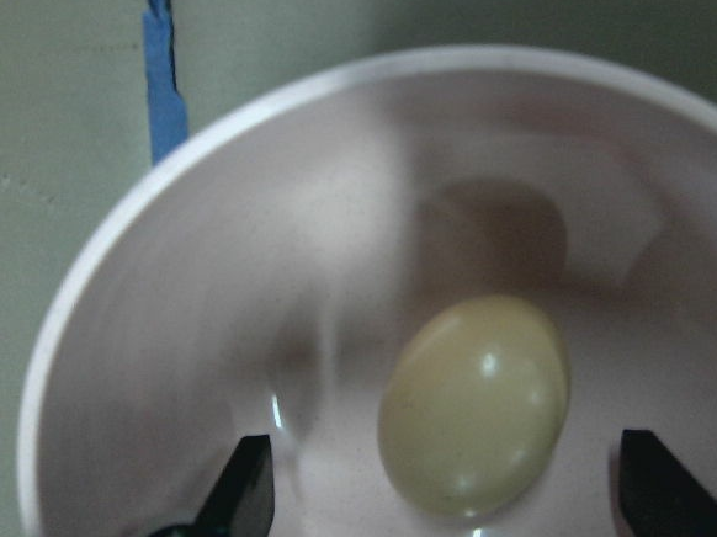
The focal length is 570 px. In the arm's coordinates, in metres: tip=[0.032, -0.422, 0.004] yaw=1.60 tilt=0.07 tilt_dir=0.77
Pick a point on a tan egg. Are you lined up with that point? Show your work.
Tan egg: pixel (474, 402)
Going straight down, the gripper lands at: (441, 448)
Error right in the image ≈ 0.006 m
Error up in the image ≈ 0.025 m
Image right, in the arm's axes = (cos(yaw), sin(yaw)) = (cos(1.60), sin(1.60)) = (-0.029, 1.000)
Image up, in the arm's axes = (-sin(yaw), cos(yaw)) = (-1.000, -0.029)
Move = error right × image right + error up × image up = 0.006 × (-0.029, 1.000) + 0.025 × (-1.000, -0.029) = (-0.025, 0.005) m
Goal = tip + move = (0.032, -0.422) + (-0.025, 0.005) = (0.007, -0.417) m
Distance to move = √((-0.025)² + 0.005²) = 0.025 m
Lined up (within 0.02 m)? 0.025 ≥ 0.02, so no
